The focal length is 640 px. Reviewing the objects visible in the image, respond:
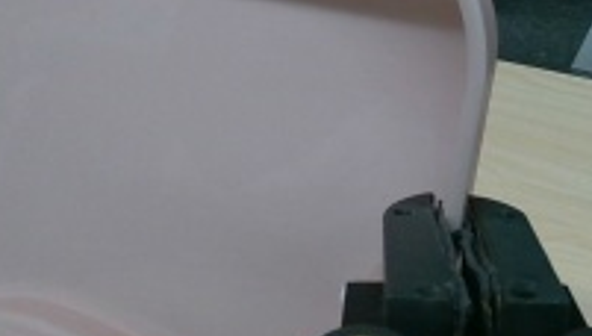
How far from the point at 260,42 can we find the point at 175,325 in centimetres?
8.8

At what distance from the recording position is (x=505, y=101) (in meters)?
0.454

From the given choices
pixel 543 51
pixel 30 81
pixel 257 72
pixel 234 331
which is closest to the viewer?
pixel 257 72

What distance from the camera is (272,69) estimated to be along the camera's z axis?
151 mm

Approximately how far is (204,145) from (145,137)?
20 millimetres

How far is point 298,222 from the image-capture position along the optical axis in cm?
15.7

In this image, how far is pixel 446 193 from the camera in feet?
0.332

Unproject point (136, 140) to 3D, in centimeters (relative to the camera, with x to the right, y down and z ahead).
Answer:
(-4.2, -0.7, 18.3)

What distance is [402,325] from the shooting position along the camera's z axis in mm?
75

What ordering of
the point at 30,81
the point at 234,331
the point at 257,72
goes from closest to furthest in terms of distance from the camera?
the point at 257,72, the point at 234,331, the point at 30,81

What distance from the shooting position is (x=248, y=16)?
0.151 m

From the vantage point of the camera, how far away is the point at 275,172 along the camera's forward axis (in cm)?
15.9

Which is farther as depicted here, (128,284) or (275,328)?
(128,284)

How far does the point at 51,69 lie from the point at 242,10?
71mm

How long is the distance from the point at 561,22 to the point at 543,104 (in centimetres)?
128.2

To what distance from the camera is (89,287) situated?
205mm

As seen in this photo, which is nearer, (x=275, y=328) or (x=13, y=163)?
(x=275, y=328)

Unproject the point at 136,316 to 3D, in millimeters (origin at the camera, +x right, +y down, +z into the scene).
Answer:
(-47, 45, 197)

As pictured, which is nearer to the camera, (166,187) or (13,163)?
(166,187)

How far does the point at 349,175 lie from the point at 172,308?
77 mm

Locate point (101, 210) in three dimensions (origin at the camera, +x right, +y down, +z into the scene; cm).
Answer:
(-5.5, 1.3, 19.6)

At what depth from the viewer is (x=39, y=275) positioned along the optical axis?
8.44 inches

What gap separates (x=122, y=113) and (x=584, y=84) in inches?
14.88
